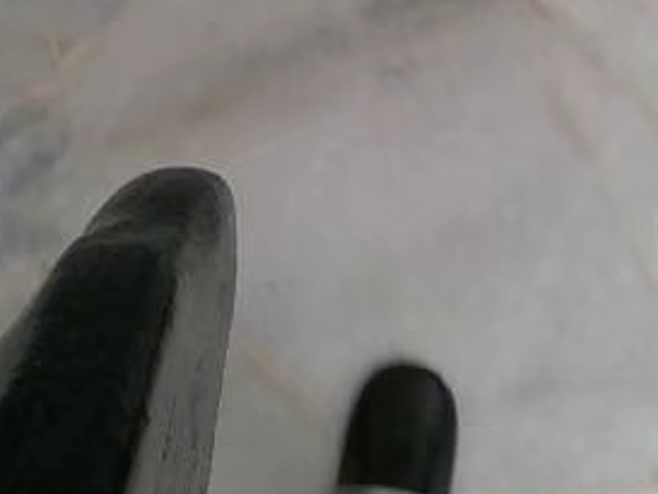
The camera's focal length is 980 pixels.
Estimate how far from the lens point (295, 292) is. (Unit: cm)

67.9

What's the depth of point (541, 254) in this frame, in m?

0.670

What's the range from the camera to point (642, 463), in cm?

66.0

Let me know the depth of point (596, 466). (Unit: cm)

66.1

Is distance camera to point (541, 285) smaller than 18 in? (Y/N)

N.

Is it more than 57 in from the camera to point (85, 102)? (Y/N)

N.

